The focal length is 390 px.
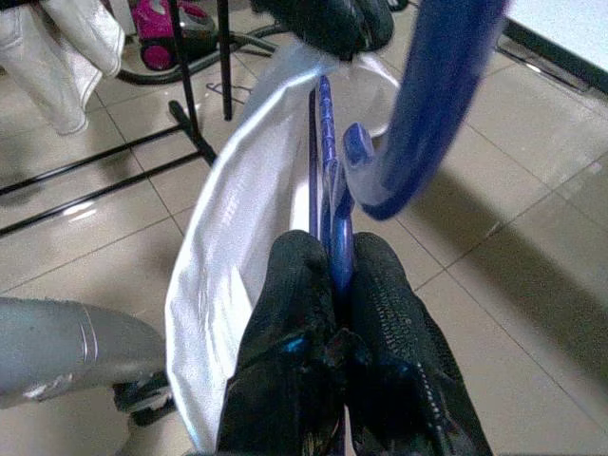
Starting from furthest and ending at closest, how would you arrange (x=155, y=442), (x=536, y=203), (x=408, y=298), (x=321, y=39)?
(x=536, y=203) > (x=155, y=442) > (x=321, y=39) > (x=408, y=298)

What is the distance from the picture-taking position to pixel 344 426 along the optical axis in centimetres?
6.5

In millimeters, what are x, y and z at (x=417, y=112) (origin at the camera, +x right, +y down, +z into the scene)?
(15, -15, 50)

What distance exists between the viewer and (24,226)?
1083 millimetres

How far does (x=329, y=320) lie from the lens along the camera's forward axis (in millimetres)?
63

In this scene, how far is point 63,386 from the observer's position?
0.390m

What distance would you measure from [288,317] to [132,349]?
500 millimetres

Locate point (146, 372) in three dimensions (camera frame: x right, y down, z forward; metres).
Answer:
(-0.220, 0.202, 0.526)

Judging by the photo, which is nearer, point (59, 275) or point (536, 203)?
point (59, 275)

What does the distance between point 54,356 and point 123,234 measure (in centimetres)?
77.0

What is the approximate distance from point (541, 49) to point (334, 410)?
0.486m

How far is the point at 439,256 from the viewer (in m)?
1.101

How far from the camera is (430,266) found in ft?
3.537

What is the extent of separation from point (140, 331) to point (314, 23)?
1.672 feet

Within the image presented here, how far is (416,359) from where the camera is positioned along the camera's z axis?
5.7 centimetres

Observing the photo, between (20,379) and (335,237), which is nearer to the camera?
(335,237)

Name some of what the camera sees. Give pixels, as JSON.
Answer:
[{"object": "blue hanger", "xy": [333, 238]}]

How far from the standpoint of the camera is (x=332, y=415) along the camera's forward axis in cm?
6.0
